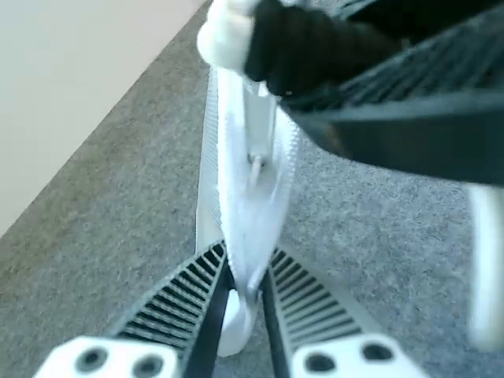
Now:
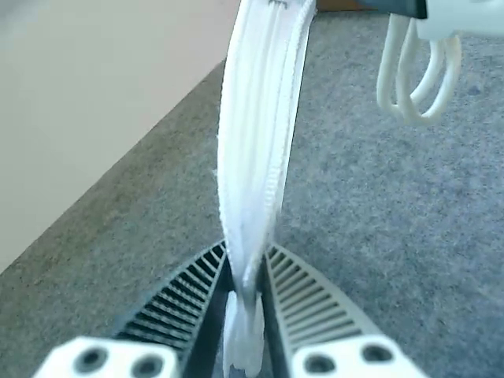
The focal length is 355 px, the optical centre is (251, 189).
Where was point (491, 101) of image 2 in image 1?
hidden
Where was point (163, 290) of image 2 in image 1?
on the gripper
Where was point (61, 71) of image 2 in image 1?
out of view
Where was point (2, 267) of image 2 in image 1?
out of view
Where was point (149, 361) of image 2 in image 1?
on the gripper
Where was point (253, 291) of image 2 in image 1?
moved
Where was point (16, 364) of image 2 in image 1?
out of view
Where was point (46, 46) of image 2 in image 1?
out of view
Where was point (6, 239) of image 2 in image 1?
out of view
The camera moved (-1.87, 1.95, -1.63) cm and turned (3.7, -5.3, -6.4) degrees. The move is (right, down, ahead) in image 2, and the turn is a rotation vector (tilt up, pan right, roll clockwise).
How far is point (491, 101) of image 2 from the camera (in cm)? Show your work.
In image 1: hidden, so can't triangulate
Depth by eye ≈ 31.8 cm
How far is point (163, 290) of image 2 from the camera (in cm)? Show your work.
In image 1: it moves with the camera, so can't triangulate
Depth by eye ≈ 9.9 cm
